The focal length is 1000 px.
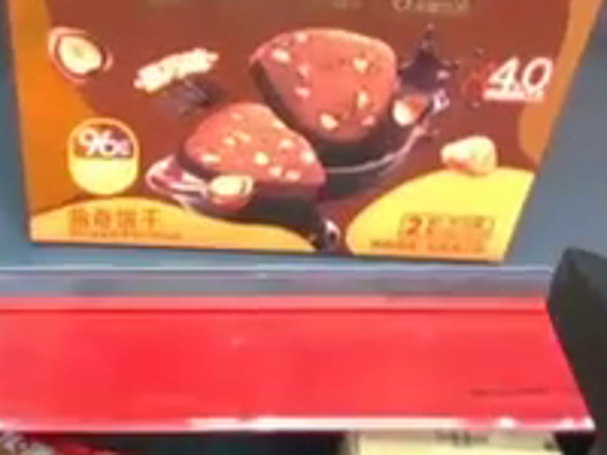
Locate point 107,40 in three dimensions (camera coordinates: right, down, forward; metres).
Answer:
(-0.046, -0.043, 0.231)

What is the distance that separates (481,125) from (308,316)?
2.68 inches

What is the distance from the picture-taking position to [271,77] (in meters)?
0.243

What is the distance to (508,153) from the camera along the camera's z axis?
265mm

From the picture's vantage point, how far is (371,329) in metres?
0.285

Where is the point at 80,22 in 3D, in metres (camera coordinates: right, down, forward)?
(-0.051, -0.047, 0.227)

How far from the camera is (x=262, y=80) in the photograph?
9.59 inches

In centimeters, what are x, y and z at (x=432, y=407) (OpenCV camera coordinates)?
(3.6, 5.3, 29.9)

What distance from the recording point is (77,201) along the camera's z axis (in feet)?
0.872

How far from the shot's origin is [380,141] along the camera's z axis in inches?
10.21

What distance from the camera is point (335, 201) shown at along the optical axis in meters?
0.273

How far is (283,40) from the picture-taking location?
0.774 ft

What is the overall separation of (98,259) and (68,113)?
0.158 feet

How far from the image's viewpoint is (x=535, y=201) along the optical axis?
1.039 feet
